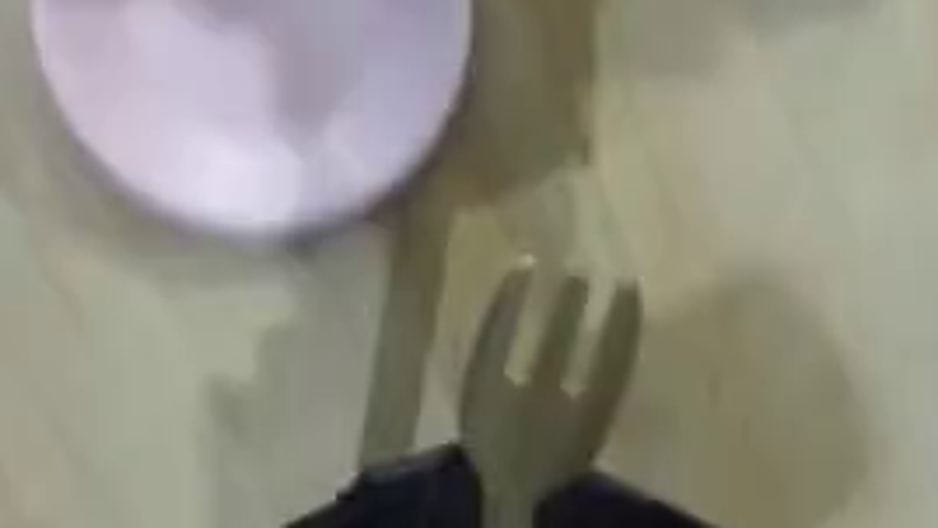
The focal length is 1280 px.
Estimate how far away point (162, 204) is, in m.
0.25
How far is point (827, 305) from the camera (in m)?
0.29
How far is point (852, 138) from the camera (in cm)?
28.0
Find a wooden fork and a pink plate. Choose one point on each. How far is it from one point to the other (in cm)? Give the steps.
Wooden fork: at (547, 368), depth ~ 19.5 cm
Pink plate: at (257, 12), depth ~ 24.1 cm
Difference across the image ~ 8.7 cm
Depth difference = 24.1 - 19.5 = 4.6 cm
Straight-line distance = sqrt(difference across the image**2 + depth difference**2) = sqrt(8.7**2 + 4.6**2) = 9.8 cm
